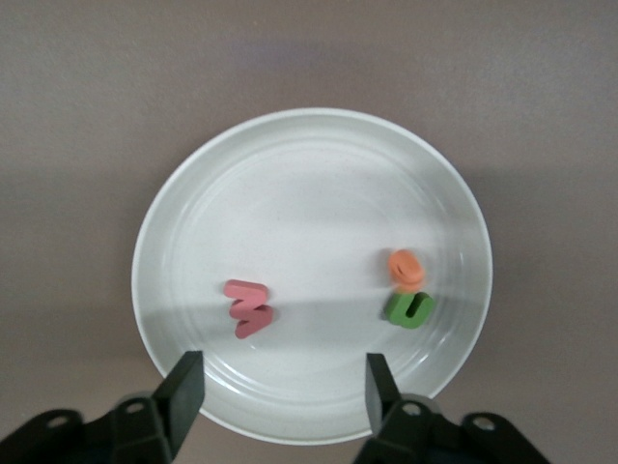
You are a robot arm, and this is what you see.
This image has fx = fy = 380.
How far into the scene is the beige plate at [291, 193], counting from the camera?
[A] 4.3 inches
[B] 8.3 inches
B
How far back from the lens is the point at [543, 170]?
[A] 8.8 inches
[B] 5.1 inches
A
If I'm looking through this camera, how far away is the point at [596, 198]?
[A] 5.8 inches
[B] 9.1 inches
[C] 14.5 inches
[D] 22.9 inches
B
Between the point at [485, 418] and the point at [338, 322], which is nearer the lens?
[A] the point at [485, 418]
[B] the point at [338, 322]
A
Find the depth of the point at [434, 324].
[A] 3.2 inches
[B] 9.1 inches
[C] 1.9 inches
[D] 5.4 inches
B
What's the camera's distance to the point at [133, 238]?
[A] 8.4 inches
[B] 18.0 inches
A
